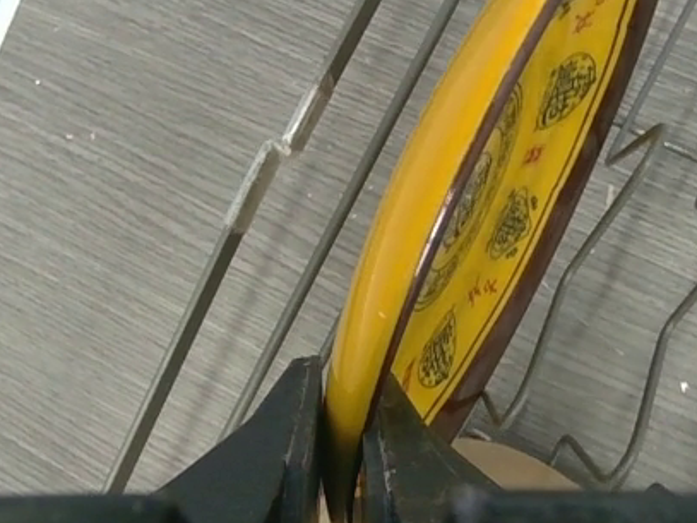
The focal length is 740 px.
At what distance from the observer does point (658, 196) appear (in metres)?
0.25

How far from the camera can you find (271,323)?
0.27 metres

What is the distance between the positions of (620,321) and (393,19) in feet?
0.44

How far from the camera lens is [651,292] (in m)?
0.25

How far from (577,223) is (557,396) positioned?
60 mm

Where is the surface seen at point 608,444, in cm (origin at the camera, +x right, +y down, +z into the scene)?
(8.8, 6.2, 24.8)

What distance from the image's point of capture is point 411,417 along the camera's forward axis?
10.9 cm

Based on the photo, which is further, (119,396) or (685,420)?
(119,396)

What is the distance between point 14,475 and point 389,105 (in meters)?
0.20

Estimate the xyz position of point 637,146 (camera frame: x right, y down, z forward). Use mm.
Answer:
(97, -38, 249)

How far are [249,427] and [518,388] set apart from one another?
0.553 feet

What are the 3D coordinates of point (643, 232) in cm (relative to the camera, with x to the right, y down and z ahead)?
(10.0, -1.0, 25.0)

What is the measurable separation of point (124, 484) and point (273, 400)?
7.45 inches

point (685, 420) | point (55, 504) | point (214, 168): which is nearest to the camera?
point (55, 504)

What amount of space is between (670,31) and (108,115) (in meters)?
0.21

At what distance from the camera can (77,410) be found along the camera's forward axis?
286 mm

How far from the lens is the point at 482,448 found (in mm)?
226

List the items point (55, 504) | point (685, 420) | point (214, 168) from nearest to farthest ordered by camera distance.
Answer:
point (55, 504), point (685, 420), point (214, 168)

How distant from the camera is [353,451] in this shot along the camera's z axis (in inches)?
4.32

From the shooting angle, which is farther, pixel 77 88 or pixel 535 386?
pixel 77 88

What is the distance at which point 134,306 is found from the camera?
0.933 ft

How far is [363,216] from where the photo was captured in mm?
270

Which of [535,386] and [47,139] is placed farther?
[47,139]
